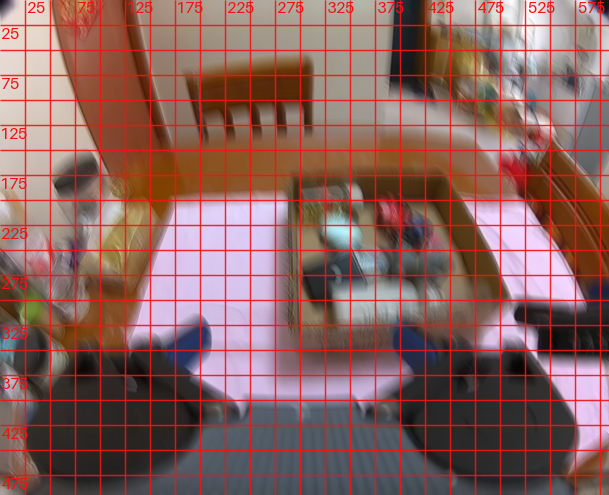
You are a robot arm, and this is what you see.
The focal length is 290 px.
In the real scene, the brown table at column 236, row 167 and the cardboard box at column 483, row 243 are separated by 0.460 m, point to point.
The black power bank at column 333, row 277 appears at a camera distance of 0.330 m.
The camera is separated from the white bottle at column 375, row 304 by 0.264 m.
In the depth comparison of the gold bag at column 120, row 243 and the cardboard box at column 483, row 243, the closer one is the cardboard box.
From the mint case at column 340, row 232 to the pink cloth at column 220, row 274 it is 0.172 m.
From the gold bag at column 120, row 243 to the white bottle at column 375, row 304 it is 0.350 m.
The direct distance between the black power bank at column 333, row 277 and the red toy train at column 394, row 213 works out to 0.140 m.
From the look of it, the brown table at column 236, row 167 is 0.541 m from the camera.
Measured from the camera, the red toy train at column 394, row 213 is 0.388 m away.
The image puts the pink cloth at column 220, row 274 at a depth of 0.380 m.
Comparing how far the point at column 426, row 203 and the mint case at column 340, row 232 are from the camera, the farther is the point at column 426, row 203.
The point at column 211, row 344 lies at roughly 0.317 m from the camera.
